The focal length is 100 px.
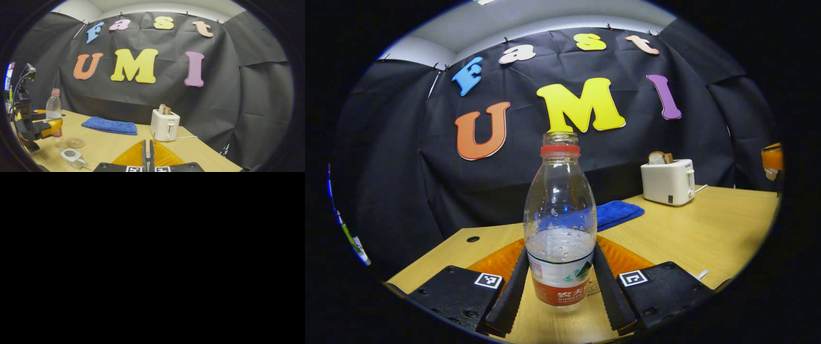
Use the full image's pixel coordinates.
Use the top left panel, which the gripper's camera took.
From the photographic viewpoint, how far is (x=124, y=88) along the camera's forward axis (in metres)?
0.742

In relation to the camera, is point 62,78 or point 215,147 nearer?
point 215,147

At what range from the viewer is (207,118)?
2.074ft

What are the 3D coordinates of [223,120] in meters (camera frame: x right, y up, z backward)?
(0.570, -0.271, -0.598)

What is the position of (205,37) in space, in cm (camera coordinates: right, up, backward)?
(45.9, 50.5, -69.6)

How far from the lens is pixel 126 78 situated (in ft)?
2.461

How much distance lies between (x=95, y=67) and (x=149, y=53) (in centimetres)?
47.2

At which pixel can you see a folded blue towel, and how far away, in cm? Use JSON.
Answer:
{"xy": [110, 125], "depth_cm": 57.0}

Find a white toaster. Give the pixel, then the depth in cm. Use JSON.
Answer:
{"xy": [165, 125], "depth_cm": 45.1}

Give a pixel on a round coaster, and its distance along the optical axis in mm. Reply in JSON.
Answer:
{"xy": [75, 143], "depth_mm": 268}

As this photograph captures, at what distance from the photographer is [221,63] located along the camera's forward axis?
0.650 meters

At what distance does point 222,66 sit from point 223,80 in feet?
0.429

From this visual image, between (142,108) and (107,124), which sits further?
(142,108)

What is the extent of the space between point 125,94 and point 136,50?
1.327ft

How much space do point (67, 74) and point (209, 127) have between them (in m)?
1.355

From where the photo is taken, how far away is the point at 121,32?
804 mm

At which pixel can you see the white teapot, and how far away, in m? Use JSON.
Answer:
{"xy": [71, 157], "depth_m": 0.121}

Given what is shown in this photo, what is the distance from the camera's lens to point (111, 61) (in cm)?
79.0

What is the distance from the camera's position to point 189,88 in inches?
26.90

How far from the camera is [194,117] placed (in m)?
0.658
